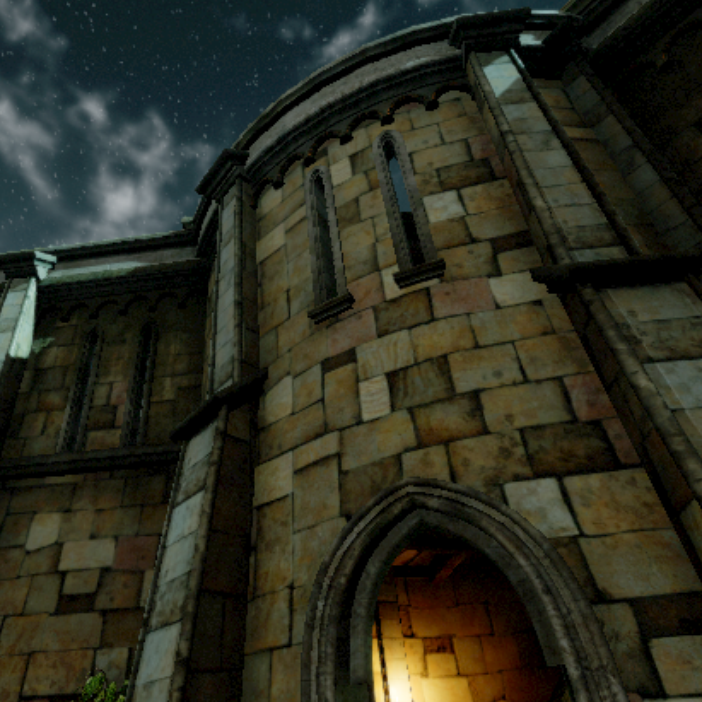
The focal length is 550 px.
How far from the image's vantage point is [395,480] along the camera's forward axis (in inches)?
178

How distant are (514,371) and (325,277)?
2530 mm

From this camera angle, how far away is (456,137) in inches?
271

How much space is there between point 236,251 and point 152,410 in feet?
9.20

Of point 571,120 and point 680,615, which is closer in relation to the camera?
point 680,615

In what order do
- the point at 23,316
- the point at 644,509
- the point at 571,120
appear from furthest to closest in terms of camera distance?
the point at 23,316 > the point at 571,120 > the point at 644,509

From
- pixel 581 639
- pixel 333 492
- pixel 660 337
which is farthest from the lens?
pixel 333 492

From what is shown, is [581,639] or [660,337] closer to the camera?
[581,639]

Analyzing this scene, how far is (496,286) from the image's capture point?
18.0 feet

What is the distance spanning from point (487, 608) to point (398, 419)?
9.21 m

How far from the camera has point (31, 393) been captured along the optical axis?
27.2 feet

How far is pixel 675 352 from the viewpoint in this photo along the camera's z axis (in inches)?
162

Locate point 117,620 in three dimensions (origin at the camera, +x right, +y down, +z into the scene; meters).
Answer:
(-2.75, 3.17, 6.09)

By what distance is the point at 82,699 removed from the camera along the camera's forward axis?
5535mm

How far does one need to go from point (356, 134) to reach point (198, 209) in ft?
11.4

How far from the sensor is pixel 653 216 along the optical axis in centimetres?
598

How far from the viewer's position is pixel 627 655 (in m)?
3.42

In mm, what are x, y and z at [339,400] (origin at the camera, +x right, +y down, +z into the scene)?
(-135, 475, 5294)

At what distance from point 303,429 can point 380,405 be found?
2.84 ft

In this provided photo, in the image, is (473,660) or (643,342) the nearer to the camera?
(643,342)

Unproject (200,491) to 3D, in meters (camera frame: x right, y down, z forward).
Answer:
(-1.45, 1.34, 5.10)

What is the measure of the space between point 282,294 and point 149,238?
4603mm

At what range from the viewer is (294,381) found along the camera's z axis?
231 inches
